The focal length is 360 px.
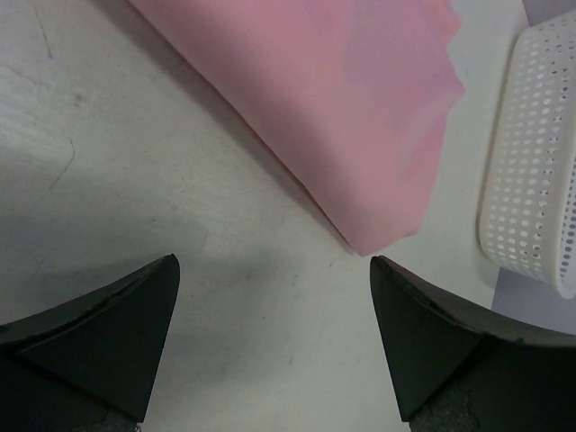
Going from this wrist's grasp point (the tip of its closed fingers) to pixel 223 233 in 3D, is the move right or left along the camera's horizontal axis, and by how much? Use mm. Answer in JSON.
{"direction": "left", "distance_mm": 27}

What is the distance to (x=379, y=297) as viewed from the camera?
0.132 metres

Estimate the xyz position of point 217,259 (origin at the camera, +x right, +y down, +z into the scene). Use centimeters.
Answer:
(-3.5, 2.0, 18.0)

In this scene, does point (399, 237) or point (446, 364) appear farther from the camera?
point (399, 237)

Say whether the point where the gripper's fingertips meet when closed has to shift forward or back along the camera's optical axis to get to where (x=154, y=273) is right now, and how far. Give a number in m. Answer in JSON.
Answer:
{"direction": "back", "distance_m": 0.028}

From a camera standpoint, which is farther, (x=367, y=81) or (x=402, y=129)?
(x=402, y=129)

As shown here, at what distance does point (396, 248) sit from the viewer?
30.2cm

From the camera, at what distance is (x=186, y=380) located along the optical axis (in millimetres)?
175

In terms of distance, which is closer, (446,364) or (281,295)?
(446,364)

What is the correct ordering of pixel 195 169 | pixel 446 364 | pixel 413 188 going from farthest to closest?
pixel 413 188, pixel 195 169, pixel 446 364

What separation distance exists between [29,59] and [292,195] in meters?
0.135

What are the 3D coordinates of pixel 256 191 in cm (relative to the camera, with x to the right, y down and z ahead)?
(-1.6, -1.6, 19.2)

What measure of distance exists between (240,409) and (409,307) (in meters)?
0.145

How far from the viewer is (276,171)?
0.656 feet

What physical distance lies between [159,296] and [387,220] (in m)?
0.143

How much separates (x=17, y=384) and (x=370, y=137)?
166 millimetres

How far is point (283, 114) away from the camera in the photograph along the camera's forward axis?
0.152 metres

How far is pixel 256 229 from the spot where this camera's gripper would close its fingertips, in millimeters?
48

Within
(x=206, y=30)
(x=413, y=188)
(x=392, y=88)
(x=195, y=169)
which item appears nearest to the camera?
(x=206, y=30)

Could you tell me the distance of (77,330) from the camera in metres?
0.077

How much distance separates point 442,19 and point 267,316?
261 millimetres

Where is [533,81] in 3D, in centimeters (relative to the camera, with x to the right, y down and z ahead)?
(28.5, -16.0, 40.3)

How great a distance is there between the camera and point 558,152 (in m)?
0.363

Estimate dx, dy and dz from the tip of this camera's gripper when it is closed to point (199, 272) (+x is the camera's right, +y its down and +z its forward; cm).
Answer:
(-3.8, 0.8, 2.4)

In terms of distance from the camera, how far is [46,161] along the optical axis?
12.5cm

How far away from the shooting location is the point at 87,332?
0.266 feet

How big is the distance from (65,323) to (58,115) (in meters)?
0.084
